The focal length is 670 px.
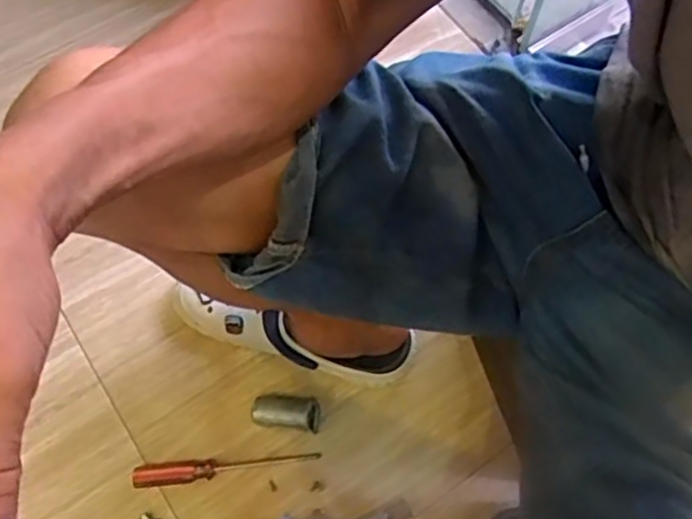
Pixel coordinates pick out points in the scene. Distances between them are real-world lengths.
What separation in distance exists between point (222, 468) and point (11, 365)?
54.0 centimetres

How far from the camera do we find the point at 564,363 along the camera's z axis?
0.472 meters

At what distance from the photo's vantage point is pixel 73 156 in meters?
0.259

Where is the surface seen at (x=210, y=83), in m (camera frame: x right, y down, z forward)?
(-0.063, -0.081, 0.312)

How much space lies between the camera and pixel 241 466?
2.358 feet

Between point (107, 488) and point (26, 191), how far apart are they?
1.800 feet

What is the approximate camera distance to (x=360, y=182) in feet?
1.369

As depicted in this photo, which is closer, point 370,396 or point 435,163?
point 435,163

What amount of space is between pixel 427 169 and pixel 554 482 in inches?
8.63

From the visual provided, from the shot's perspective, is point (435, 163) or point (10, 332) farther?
point (435, 163)

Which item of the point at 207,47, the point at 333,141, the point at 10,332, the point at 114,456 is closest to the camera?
the point at 10,332

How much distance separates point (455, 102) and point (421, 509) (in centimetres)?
44.4

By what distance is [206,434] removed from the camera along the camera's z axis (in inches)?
28.73

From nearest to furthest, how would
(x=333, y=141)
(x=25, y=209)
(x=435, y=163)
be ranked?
(x=25, y=209) → (x=333, y=141) → (x=435, y=163)

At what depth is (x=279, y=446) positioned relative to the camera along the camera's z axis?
0.730 m

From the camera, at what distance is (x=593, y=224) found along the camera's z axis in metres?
0.404

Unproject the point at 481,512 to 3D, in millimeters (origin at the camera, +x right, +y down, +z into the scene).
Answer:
(140, 261, 697)

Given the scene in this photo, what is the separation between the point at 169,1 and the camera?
3.168 feet

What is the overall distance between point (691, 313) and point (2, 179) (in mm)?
373

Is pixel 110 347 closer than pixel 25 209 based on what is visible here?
No

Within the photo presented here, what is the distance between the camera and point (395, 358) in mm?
719

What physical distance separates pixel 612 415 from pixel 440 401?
0.328 meters

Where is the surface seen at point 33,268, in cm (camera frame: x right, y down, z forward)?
(-10.7, 0.3, 23.1)
